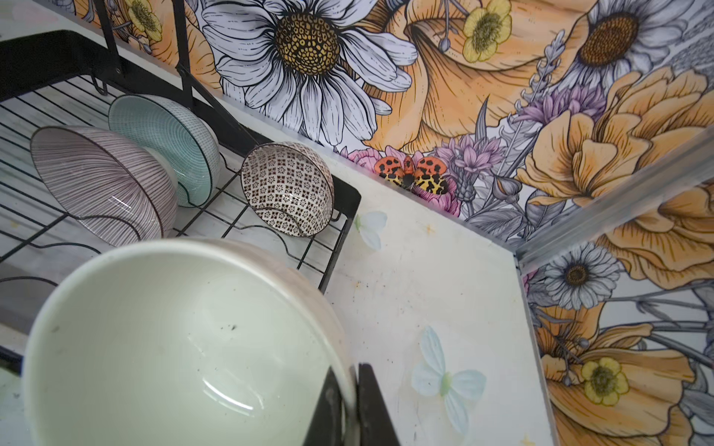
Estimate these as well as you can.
Not the pixel distance, the real one: how far is the plain cream-white bowl at 174,348 from the pink lined bowl at 97,177 in centimetres? Format: JSON -> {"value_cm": 23.4}
Out of the pale teal ringed bowl at 162,135 and the pink lined bowl at 97,177, which one is the farther away? Format: JSON -> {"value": "pale teal ringed bowl"}
Does the camera see the black-and-white patterned bowl at 287,193 from a shorter distance than the plain cream-white bowl at 174,348? Format: JSON -> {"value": false}
Estimate depth: the spot at 410,219. Give it in centimetres. Format: JSON -> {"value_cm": 45.5}
What's the depth of the spot at 287,55 in this frame in centimetres? Format: JSON -> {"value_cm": 40.4}
please estimate depth for the spot at 329,23
Give it in centimetres. Format: JSON -> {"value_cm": 36.2}
